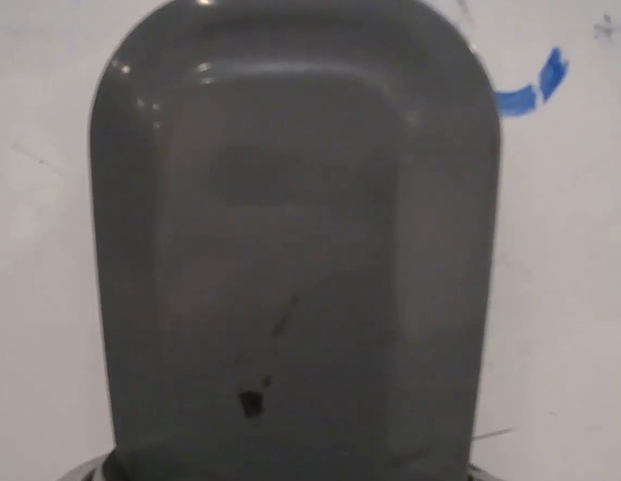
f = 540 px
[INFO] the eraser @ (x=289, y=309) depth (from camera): 8 centimetres.
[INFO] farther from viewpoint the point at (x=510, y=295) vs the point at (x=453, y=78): The point at (x=510, y=295).
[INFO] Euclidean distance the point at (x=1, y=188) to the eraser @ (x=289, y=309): 7 centimetres.
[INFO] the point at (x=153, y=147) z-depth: 8 centimetres.
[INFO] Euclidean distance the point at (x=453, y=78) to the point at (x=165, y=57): 4 centimetres.
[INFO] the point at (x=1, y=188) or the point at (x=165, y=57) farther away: The point at (x=1, y=188).
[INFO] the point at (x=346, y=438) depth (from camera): 8 centimetres.
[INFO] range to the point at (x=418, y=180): 7 centimetres.
